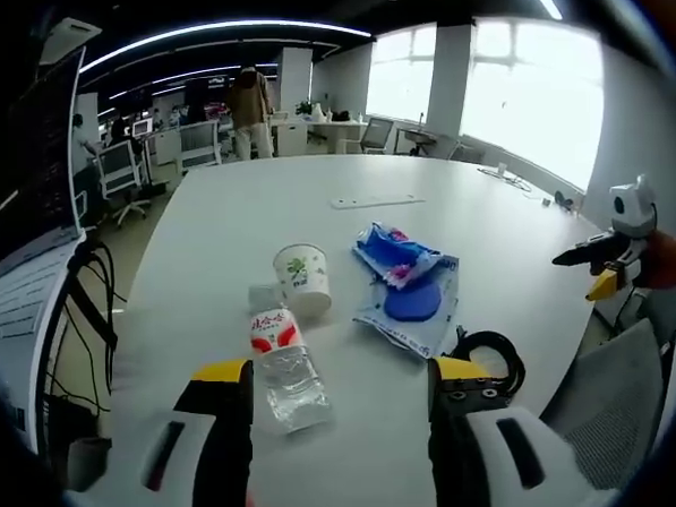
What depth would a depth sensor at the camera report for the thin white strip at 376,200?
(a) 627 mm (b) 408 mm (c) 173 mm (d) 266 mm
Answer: a
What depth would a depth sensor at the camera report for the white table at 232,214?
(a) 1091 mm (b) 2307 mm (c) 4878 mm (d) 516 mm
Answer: d
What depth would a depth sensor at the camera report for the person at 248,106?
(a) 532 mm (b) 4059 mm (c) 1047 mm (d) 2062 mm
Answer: d
